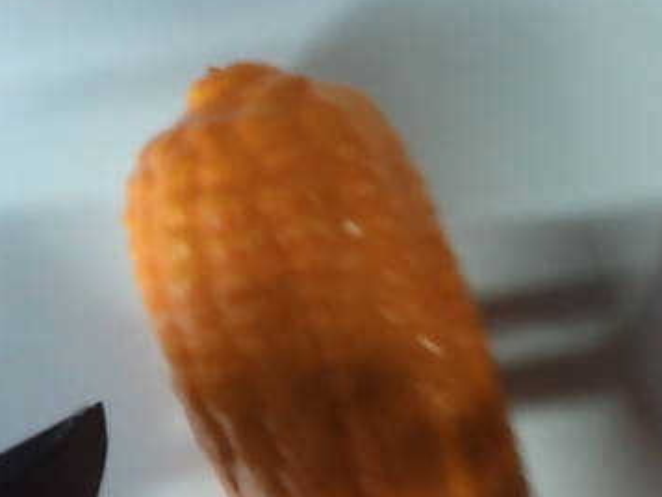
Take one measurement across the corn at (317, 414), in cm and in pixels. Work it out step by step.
Actual span ≈ 4.2 cm
Endpoints: (209, 455), (488, 350)
Span in pixels = √((488 - 209)² + (455 - 350)²) = 298 px
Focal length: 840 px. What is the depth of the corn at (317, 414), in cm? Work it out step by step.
Distance = focal length × actual span / span in pixels = 840 × 4.2 / 298 = 11.8 cm
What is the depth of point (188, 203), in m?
0.112
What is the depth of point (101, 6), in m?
0.168
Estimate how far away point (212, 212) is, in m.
0.111
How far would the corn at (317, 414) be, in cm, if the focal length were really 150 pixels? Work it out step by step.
Distance = focal length × actual span / span in pixels = 150 × 4.2 / 298 = 2.1 cm
